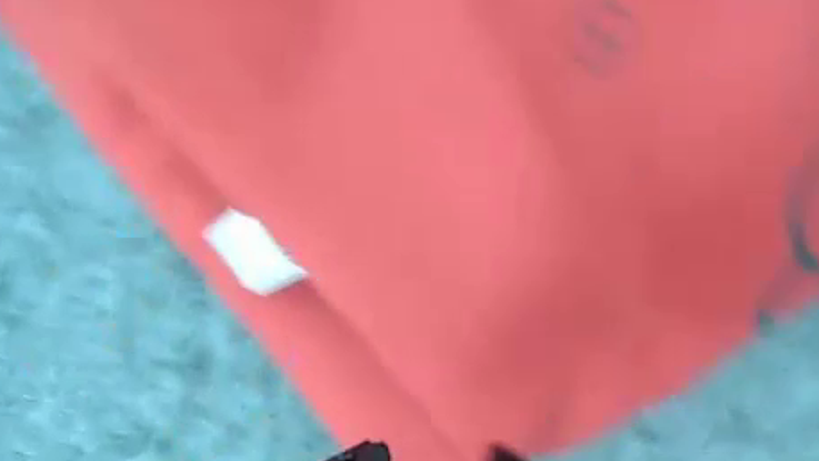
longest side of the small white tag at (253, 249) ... 0.02 metres
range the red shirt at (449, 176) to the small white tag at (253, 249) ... 0.05 metres
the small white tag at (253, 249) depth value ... 0.18 metres
